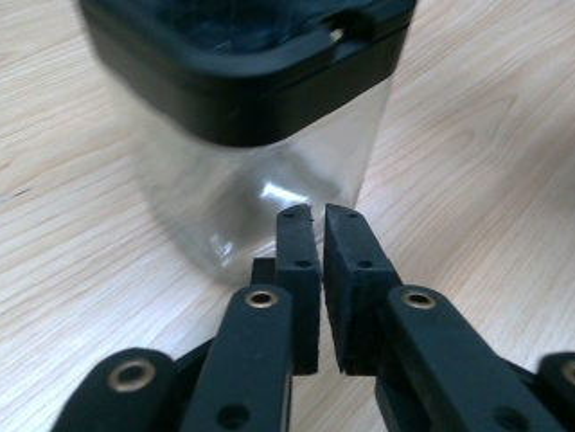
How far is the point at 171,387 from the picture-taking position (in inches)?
2.09

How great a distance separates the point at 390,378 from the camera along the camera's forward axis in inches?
2.73

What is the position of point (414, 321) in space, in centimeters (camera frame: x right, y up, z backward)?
(2.0, -1.7, -6.3)

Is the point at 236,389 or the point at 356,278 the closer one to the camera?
the point at 236,389

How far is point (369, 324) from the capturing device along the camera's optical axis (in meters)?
0.077

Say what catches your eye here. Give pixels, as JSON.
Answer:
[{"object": "jar", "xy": [257, 153]}]

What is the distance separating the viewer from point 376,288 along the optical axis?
0.248ft

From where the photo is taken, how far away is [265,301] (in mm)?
72

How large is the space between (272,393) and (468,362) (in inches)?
1.07

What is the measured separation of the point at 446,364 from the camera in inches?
2.10

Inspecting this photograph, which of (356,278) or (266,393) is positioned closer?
(266,393)

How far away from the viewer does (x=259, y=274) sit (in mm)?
92

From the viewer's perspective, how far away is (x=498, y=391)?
4.9 centimetres

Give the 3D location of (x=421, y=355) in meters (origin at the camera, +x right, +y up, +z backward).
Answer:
(0.019, -0.020, -0.055)

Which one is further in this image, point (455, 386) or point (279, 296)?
point (279, 296)

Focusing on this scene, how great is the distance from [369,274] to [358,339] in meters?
0.013
